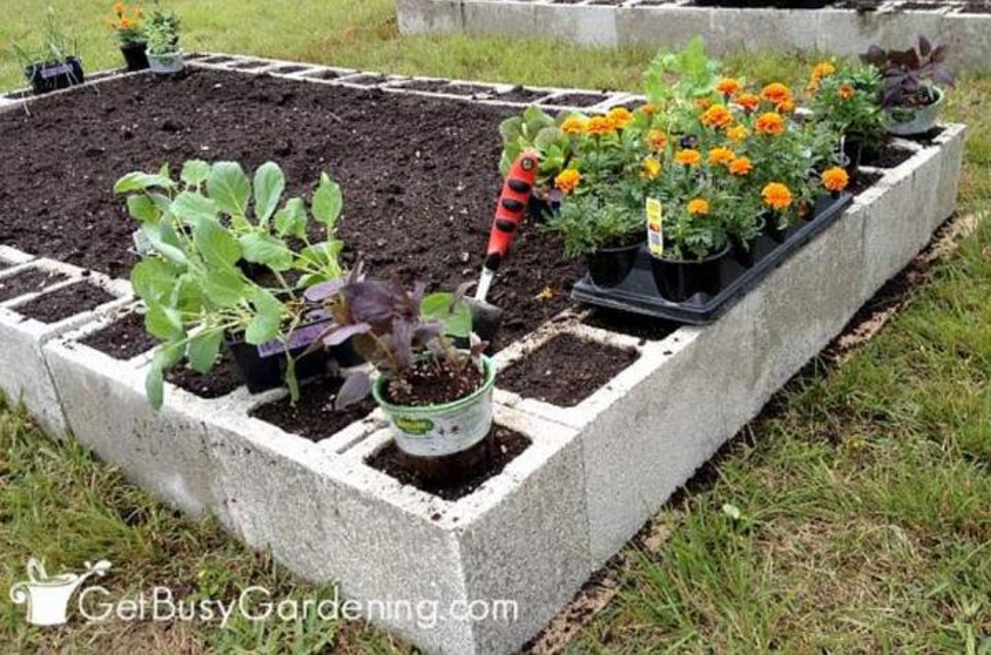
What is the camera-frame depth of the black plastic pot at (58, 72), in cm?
530.5
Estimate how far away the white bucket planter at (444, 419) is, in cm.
177.7
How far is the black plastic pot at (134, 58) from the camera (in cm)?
566.0
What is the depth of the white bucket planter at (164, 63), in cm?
545.7
